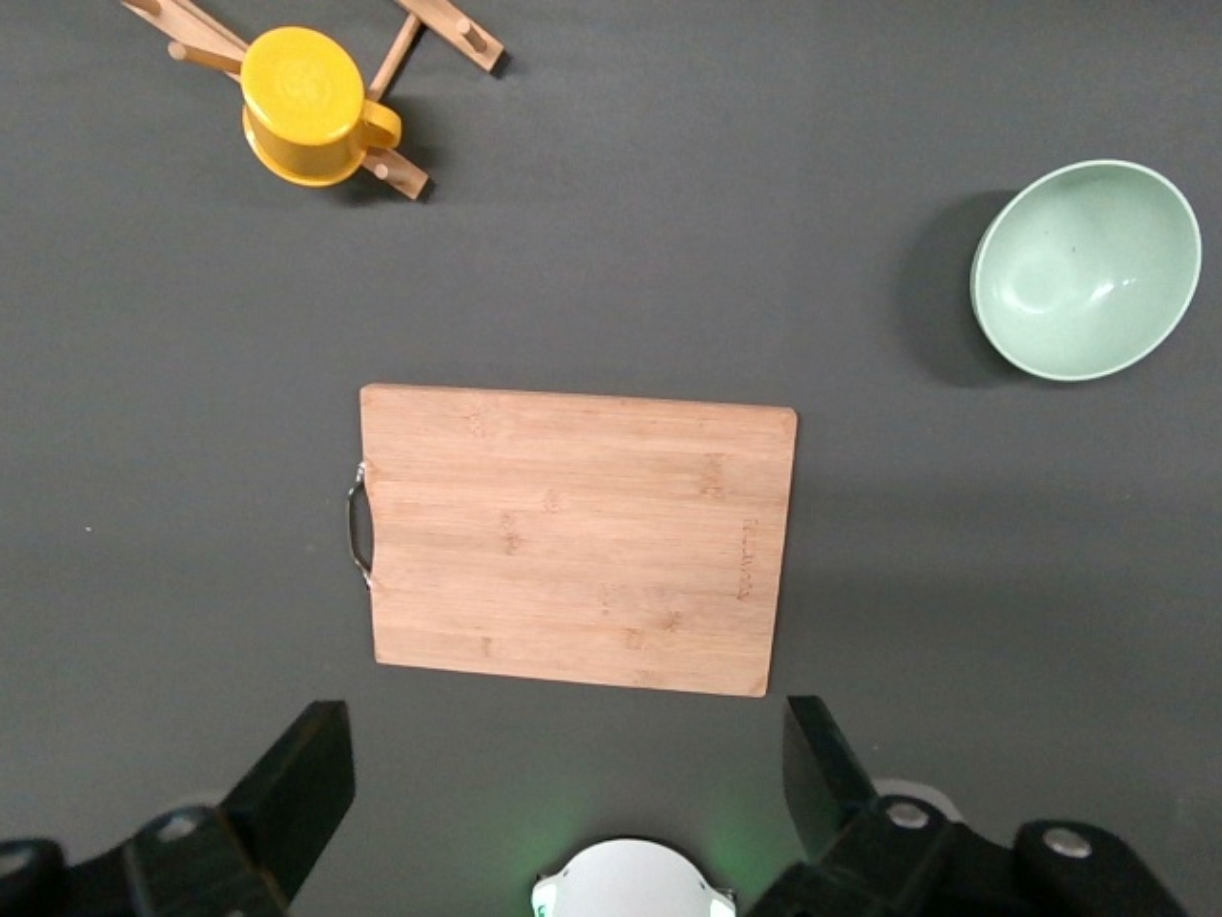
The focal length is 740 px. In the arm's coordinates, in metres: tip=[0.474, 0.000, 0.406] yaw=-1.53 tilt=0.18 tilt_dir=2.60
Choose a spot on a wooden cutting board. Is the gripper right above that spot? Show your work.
Wooden cutting board: at (592, 539)
Spot straight below the gripper: (657, 422)
Error right in the picture ≈ -0.051 m
Error up in the picture ≈ -0.093 m
Picture right, in the arm's axes = (cos(yaw), sin(yaw)) = (cos(-1.53), sin(-1.53)) = (0.041, -0.999)
Picture up, in the arm's axes = (-sin(yaw), cos(yaw)) = (0.999, 0.041)
Move = error right · picture right + error up · picture up = -0.051 · (0.041, -0.999) + (-0.093) · (0.999, 0.041) = (-0.095, 0.047) m
Goal = tip + move = (0.474, 0.000) + (-0.095, 0.047) = (0.379, 0.047) m
Distance to move = √((-0.095)² + 0.047²) = 0.106 m
Lined up (within 0.02 m)? 0.106 ≥ 0.02, so no
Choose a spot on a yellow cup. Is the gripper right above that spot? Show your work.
Yellow cup: at (312, 123)
Spot straight below the gripper: (657, 422)
Error right in the picture ≈ -0.197 m
Error up in the picture ≈ 0.195 m
Picture right, in the arm's axes = (cos(yaw), sin(yaw)) = (cos(-1.53), sin(-1.53)) = (0.041, -0.999)
Picture up, in the arm's axes = (-sin(yaw), cos(yaw)) = (0.999, 0.041)
Move = error right · picture right + error up · picture up = -0.197 · (0.041, -0.999) + 0.195 · (0.999, 0.041) = (0.187, 0.205) m
Goal = tip + move = (0.474, 0.000) + (0.187, 0.205) = (0.661, 0.205) m
Distance to move = √(0.187² + 0.205²) = 0.277 m
Lined up (within 0.02 m)? 0.277 ≥ 0.02, so no
